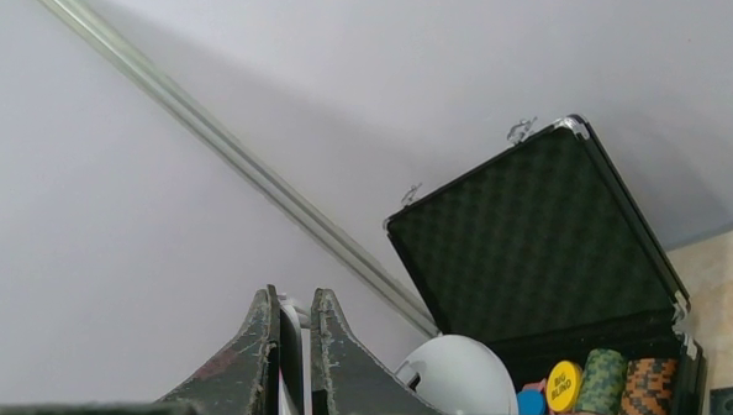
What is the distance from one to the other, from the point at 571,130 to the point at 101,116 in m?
0.628

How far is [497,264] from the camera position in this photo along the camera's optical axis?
0.621 metres

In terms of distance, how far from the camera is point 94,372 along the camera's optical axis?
0.615 metres

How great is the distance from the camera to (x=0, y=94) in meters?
0.680

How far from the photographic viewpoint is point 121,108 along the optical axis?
777 millimetres

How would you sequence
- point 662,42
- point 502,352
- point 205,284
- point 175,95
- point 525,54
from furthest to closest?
point 175,95, point 205,284, point 502,352, point 525,54, point 662,42

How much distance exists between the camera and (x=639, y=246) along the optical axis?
0.500 metres

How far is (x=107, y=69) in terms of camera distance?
78.9 cm

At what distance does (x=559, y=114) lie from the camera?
0.611m

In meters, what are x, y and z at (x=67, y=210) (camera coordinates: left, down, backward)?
(0.397, 0.004, -0.671)

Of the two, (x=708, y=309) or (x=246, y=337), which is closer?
(x=246, y=337)

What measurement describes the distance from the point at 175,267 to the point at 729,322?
63.3cm

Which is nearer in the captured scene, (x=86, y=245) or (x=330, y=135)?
(x=86, y=245)

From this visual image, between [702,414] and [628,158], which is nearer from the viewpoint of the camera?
[702,414]

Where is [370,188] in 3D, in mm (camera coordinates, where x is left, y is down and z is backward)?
(-4, -28, -801)

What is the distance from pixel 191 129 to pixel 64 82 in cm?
19.3

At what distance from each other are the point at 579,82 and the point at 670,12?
9.9 centimetres

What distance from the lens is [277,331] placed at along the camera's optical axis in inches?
4.19

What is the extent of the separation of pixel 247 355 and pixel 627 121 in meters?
0.583

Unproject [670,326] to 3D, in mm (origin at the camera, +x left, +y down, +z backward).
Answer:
(-267, 106, -490)

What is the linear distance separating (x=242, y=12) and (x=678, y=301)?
583 millimetres

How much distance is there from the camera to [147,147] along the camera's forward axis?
77.6 cm

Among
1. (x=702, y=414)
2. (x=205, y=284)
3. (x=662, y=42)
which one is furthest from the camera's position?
(x=205, y=284)
